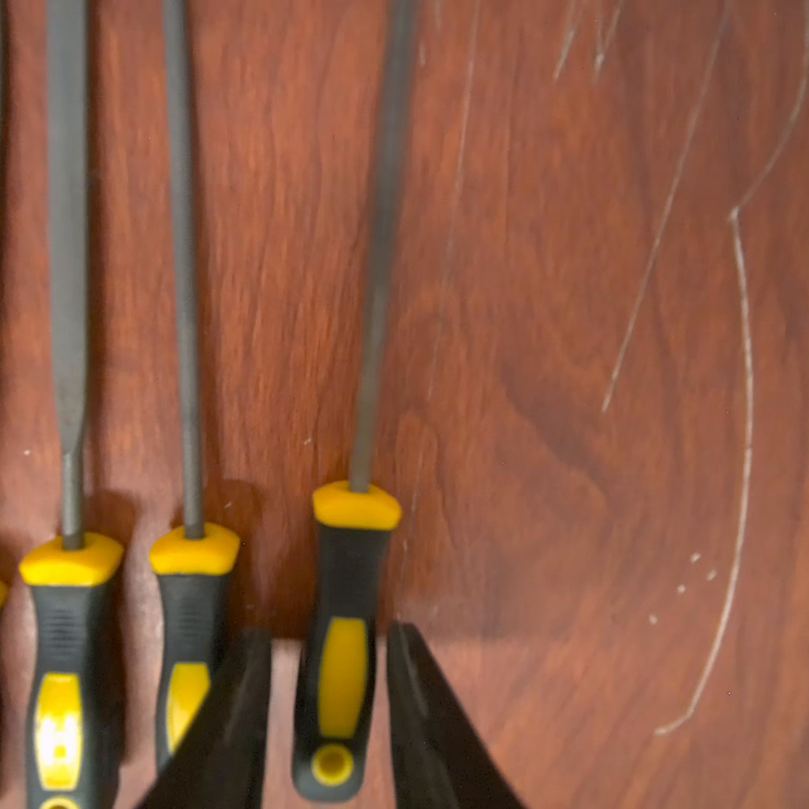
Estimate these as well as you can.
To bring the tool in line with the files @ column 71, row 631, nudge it left.
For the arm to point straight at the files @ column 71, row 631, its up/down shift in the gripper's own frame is ten millimetres up.
